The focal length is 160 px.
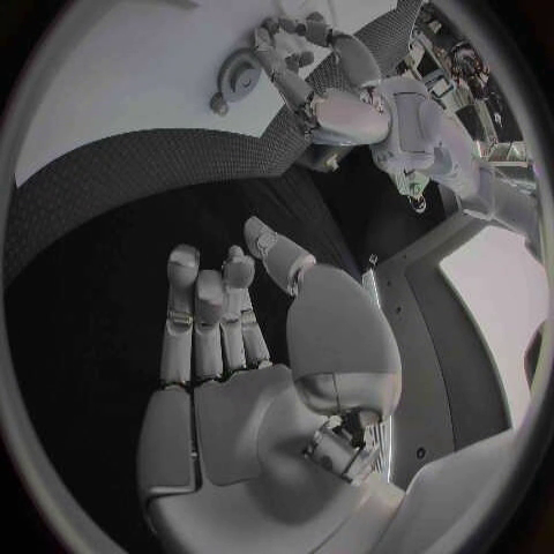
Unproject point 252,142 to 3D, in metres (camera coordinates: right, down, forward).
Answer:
(-0.047, -0.236, 0.292)

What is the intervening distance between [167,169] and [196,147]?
0.170ft

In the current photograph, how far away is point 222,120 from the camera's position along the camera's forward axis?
0.179 metres

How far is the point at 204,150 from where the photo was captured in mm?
210

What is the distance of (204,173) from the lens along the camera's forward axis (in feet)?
0.857

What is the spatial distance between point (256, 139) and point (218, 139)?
0.369ft

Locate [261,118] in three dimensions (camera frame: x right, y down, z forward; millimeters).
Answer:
(-23, -238, 234)

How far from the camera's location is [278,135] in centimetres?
34.0

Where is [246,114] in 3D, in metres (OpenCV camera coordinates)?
(-0.045, -0.214, 0.201)

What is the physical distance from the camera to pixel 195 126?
154 mm

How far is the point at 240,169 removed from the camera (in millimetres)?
356

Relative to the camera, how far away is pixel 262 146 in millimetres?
335

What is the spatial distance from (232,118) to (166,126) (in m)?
0.107

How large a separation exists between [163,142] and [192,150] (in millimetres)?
57

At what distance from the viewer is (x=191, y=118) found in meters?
0.138

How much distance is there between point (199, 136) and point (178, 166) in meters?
0.050

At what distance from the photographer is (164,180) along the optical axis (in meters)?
0.189

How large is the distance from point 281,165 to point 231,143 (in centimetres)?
35.7
